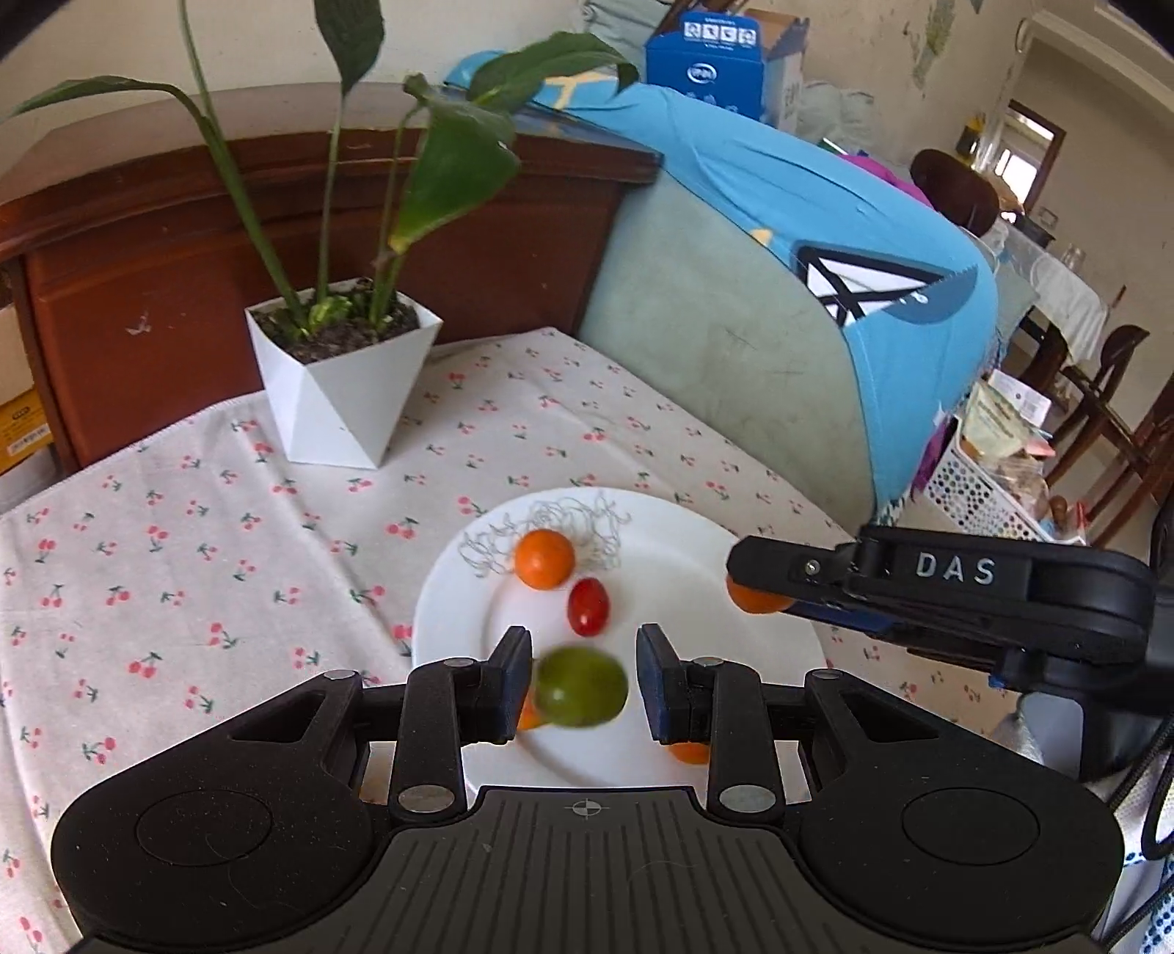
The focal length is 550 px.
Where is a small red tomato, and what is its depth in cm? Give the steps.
Pixel: (589, 606)
Edges: (566, 607), (610, 607)
Span in the image = 610 - 566 = 44 px
Actual span ≈ 2.1 cm
Depth = focal length * actual span / span in the image = 550 * 2.1 / 44 = 26.2 cm
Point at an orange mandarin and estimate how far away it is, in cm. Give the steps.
Pixel: (544, 558)
Edges: (518, 540), (568, 579)
Span in the image = sqrt((568 - 518)^2 + (579 - 540)^2) = 63 px
Actual span ≈ 3.0 cm
Depth = focal length * actual span / span in the image = 550 * 3.0 / 63 = 26.2 cm
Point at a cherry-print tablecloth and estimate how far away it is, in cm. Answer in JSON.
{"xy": [221, 529], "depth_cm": 24.0}
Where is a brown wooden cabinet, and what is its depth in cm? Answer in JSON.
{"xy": [147, 294], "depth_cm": 20.4}
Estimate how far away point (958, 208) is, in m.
1.405
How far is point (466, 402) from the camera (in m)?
0.373
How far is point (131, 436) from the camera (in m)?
0.247
